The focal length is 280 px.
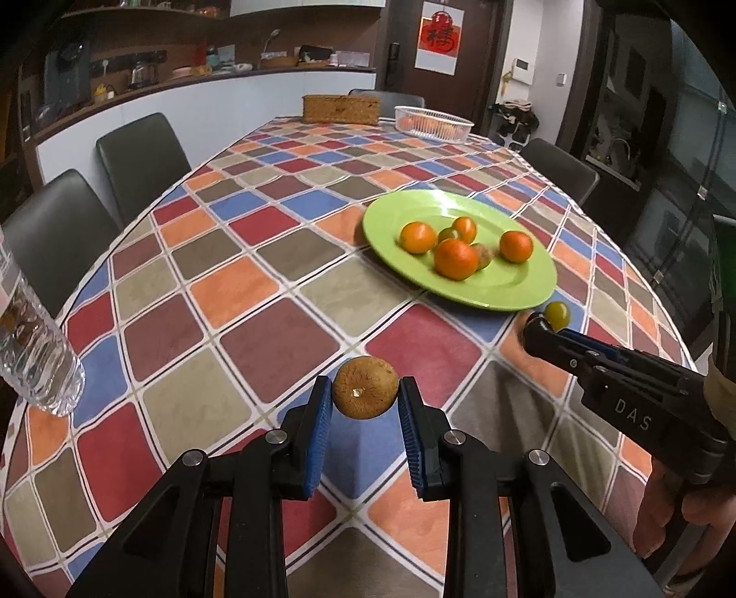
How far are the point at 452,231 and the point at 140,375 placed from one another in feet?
0.992

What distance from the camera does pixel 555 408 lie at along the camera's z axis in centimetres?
17.1

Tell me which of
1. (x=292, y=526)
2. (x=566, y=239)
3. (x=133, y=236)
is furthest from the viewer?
(x=566, y=239)

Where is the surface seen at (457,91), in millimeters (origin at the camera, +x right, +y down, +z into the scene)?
(764, -1832, 1716)

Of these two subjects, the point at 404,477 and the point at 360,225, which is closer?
the point at 404,477

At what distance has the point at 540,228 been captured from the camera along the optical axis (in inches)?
14.89

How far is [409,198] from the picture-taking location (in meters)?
0.333

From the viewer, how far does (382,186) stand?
15.61 inches

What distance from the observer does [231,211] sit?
31.8 centimetres

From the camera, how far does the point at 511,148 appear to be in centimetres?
169.9

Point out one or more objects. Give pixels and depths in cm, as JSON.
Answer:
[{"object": "table", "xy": [277, 339], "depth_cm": 19.5}, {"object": "brown fruit", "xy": [366, 388], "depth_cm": 10.9}]

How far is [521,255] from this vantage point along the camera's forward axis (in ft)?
0.867

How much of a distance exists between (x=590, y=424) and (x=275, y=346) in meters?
0.254

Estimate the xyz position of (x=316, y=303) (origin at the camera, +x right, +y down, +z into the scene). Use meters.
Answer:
(-0.038, -0.008, 0.222)

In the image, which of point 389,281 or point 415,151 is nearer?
point 389,281

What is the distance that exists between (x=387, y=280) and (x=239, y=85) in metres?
1.908

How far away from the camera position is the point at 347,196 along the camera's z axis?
359mm

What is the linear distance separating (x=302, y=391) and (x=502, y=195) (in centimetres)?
48.4
